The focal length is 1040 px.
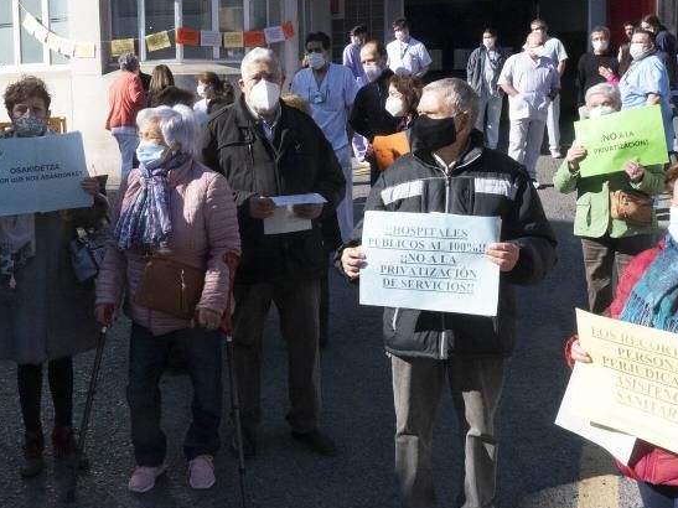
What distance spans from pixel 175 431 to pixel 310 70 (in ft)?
11.9

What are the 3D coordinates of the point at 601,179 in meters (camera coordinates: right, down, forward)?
(1.54, -0.44, 6.19)

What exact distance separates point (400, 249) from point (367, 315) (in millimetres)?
4121

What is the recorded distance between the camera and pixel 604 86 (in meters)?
6.58

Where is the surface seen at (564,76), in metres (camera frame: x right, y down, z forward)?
(5.31, -4.20, 24.74)

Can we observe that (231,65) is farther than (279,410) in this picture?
Yes

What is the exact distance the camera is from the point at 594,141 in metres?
6.10

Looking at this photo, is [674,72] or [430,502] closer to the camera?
[430,502]

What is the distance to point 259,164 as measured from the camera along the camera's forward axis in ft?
17.2

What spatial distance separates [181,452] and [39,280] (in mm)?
1167

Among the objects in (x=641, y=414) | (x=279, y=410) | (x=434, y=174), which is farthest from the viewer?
(x=279, y=410)

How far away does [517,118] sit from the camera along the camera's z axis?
40.6 ft

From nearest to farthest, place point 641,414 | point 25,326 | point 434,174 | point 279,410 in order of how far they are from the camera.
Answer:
point 641,414, point 434,174, point 25,326, point 279,410

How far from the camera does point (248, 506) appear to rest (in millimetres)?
4686

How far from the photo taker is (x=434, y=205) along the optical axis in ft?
13.4

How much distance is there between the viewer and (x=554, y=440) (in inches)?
218

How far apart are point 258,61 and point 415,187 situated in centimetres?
151

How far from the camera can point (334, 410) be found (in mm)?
5992

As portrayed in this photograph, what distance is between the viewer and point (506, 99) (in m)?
16.4

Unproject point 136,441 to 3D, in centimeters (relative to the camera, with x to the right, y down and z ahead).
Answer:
(-95, 88, 486)

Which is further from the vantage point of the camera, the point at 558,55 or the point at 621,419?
the point at 558,55

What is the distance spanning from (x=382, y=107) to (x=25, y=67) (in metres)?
11.6

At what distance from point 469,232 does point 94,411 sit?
3043 millimetres
